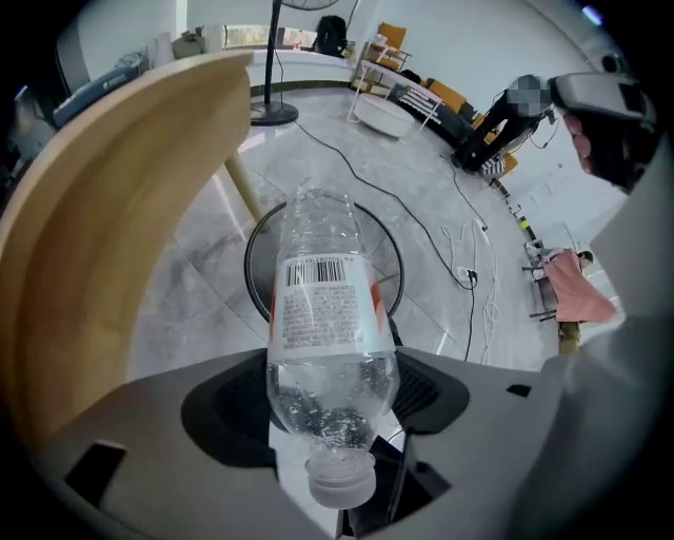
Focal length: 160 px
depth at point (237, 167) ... 9.8 in.
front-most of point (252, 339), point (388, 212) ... Point (252, 339).
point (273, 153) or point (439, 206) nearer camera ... Point (273, 153).
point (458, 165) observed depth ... 49.1 in.
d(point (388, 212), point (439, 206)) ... 18.0 in.
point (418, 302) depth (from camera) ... 22.4 in.
